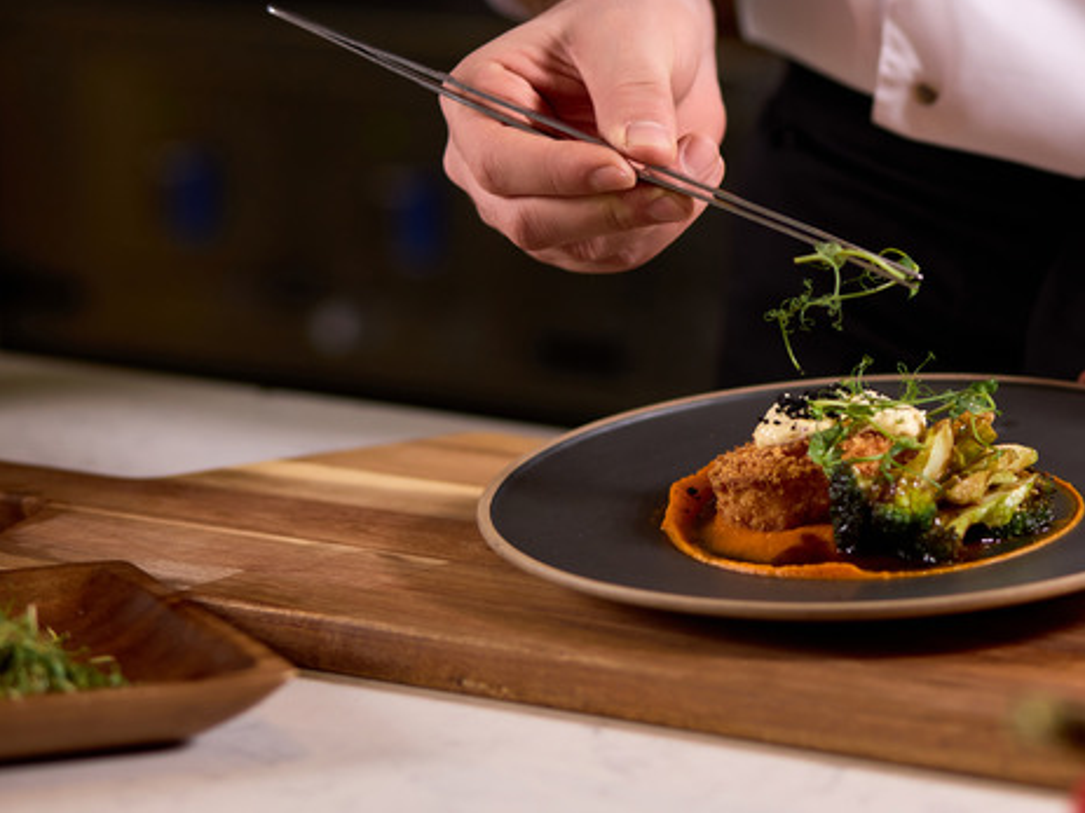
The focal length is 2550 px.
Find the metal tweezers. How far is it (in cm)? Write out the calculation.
Position in the image: (570, 132)
Edges: (265, 5), (917, 282)
Span in the image = √((917 − 265)² + (282 − 5)²) = 708 px
Real span ≈ 25.5 cm
Depth = focal length × real span ÷ span in the image = 2550 × 25.5 ÷ 708 = 91.8 cm
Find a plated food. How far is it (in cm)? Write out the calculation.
Position in the image: (870, 488)
Edges: (669, 502), (1067, 483)
Span in the image = √((1067 − 669)² + (502 − 483)²) = 398 px
Real span ≈ 13.9 cm
Depth = focal length × real span ÷ span in the image = 2550 × 13.9 ÷ 398 = 89.1 cm
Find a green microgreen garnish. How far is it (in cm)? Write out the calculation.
Position in the image: (870, 406)
Edges: (811, 434), (994, 390)
Span in the image = √((994 − 811)² + (434 − 390)²) = 188 px
Real span ≈ 6.8 cm
Depth = focal length × real span ÷ span in the image = 2550 × 6.8 ÷ 188 = 92.2 cm
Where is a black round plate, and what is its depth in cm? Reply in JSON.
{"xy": [1069, 432], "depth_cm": 94.8}
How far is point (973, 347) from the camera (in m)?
1.12
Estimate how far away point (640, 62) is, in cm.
91.8
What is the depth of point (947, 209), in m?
1.11
